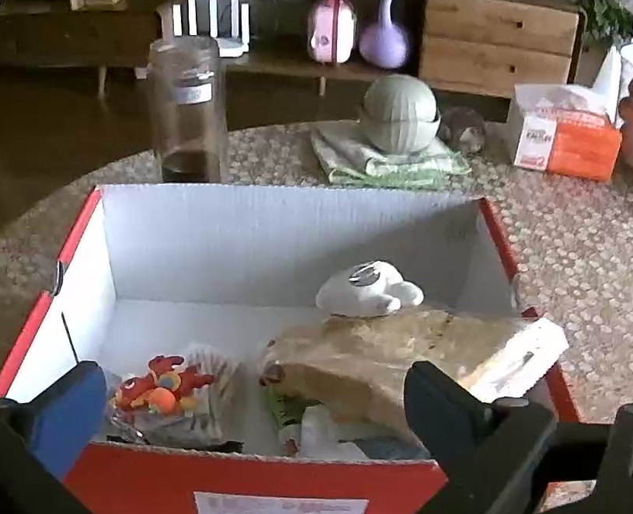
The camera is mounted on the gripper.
Would you say point column 126, row 175 lies more than 0.3 m from where the camera is?
yes
Give me the range from the camera to point column 97, row 92. Report lengths in meters.
1.96
What depth does the camera see point column 67, row 203 at (meters)?
0.55
Checking: how far is point column 405, row 144 from my camera right now (meters)?
0.63
Is point column 31, row 91 less than 3 m away from where the picture was taken?
yes
Can you tell me which is farther away, point column 39, row 501 or point column 554, row 34?
point column 554, row 34
Compute the norm of the vector from point column 405, row 144 to point column 67, row 203. Report lengths in meters.
0.37
What is the distance between point column 554, row 34 and point column 39, row 501, measured point to point (meters)?
1.88
